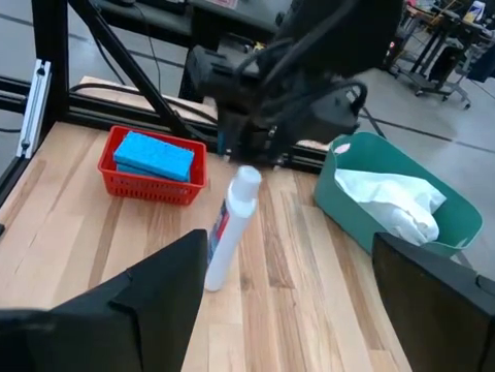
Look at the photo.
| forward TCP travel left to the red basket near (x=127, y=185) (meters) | 0.36 |
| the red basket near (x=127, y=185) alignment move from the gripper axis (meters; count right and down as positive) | [-0.20, 0.11] |
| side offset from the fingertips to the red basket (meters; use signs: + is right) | -0.20 |
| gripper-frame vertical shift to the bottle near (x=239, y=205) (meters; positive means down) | 0.08 |
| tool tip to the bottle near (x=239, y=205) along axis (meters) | 0.23 |
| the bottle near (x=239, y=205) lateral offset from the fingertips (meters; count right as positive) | -0.03 |
